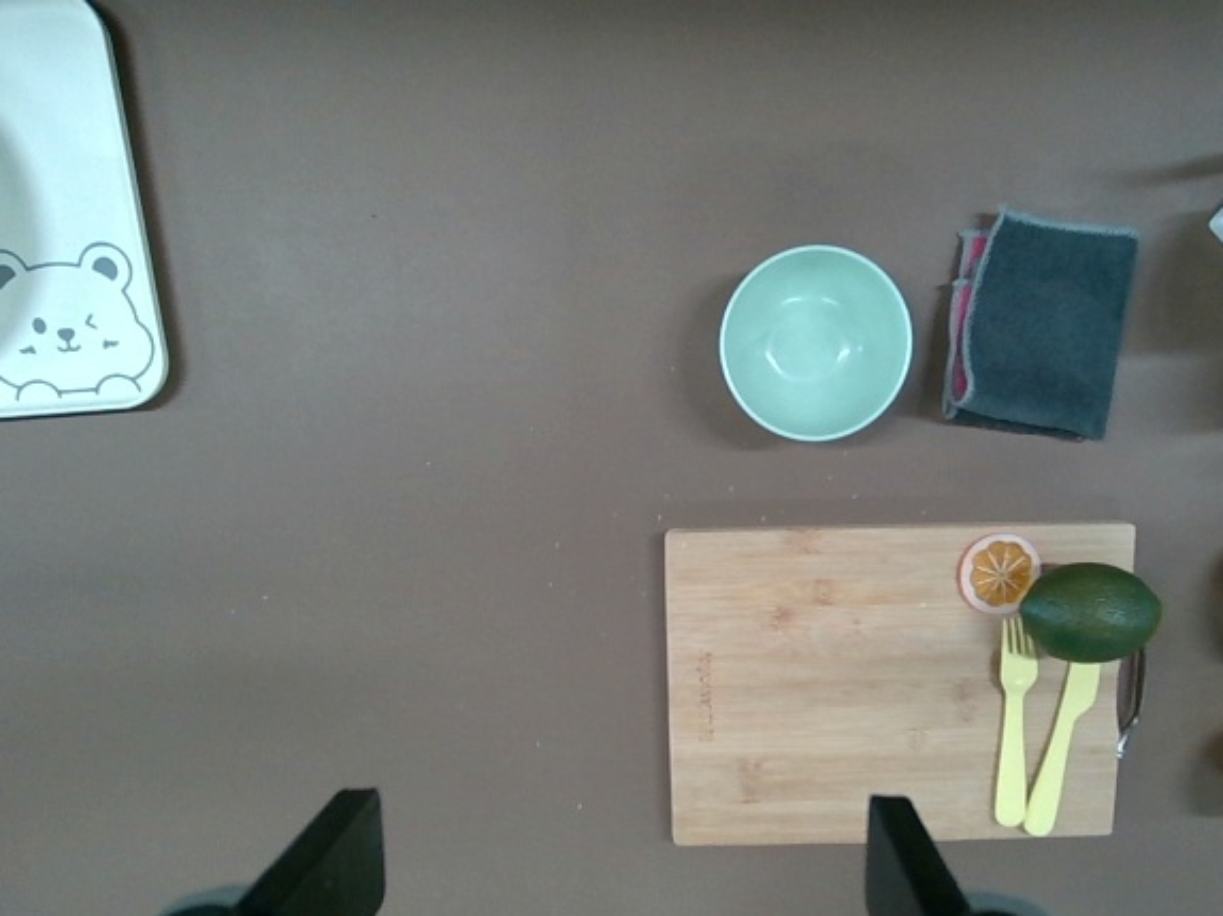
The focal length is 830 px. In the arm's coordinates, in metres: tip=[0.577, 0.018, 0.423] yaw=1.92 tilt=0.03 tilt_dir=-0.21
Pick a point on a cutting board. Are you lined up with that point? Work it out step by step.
Cutting board: at (832, 659)
Going straight down, the gripper lands at: (674, 516)
Gap right in the picture ≈ 0.111 m
Gap up in the picture ≈ -0.102 m
Picture right, in the arm's axes = (cos(yaw), sin(yaw)) = (cos(1.92), sin(1.92)) = (-0.342, 0.940)
Picture up, in the arm's axes = (-sin(yaw), cos(yaw)) = (-0.940, -0.342)
Move = gap right * picture right + gap up * picture up = 0.111 * (-0.342, 0.940) + (-0.102) * (-0.940, -0.342) = (0.058, 0.139) m
Target = tip + move = (0.577, 0.018) + (0.058, 0.139) = (0.635, 0.157) m
Length of the move = sqrt(0.058^2 + 0.139^2) = 0.151 m
Lined up (within 0.02 m)? 0.151 >= 0.02, so no
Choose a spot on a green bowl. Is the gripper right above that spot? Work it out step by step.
Green bowl: at (817, 331)
Going straight down, the gripper lands at: (674, 516)
Gap right in the picture ≈ 0.097 m
Gap up in the picture ≈ 0.125 m
Picture right, in the arm's axes = (cos(yaw), sin(yaw)) = (cos(1.92), sin(1.92)) = (-0.342, 0.940)
Picture up, in the arm's axes = (-sin(yaw), cos(yaw)) = (-0.940, -0.342)
Move = gap right * picture right + gap up * picture up = 0.097 * (-0.342, 0.940) + 0.125 * (-0.940, -0.342) = (-0.151, 0.048) m
Target = tip + move = (0.577, 0.018) + (-0.151, 0.048) = (0.426, 0.066) m
Length of the move = sqrt((-0.151)^2 + 0.048^2) = 0.158 m
Lined up (within 0.02 m)? 0.158 >= 0.02, so no
